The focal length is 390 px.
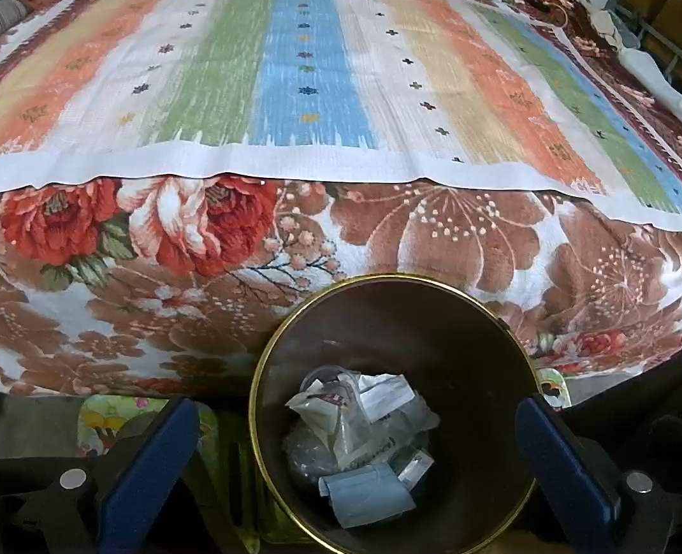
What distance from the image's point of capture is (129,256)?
0.286 m

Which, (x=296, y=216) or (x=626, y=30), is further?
(x=626, y=30)

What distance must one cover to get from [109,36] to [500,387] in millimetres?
718

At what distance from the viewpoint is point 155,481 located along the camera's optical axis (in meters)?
0.077

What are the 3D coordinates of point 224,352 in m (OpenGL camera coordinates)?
(-0.132, -0.085, -0.424)

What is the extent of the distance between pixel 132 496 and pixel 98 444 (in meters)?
0.496

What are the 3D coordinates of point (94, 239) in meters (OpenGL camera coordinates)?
(-0.201, 0.032, -0.273)

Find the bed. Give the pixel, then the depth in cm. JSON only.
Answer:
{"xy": [300, 81], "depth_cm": 41.1}

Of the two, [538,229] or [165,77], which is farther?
[165,77]

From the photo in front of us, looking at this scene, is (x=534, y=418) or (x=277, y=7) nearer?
(x=534, y=418)

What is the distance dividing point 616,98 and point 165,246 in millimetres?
972

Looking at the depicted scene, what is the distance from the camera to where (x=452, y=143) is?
0.382 m

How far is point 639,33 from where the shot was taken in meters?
0.880

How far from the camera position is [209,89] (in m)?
0.373

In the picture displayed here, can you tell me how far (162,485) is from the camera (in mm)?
80

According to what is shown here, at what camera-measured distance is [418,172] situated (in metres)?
0.333

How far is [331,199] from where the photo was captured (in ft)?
1.014

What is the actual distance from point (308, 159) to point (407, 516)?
0.368 metres
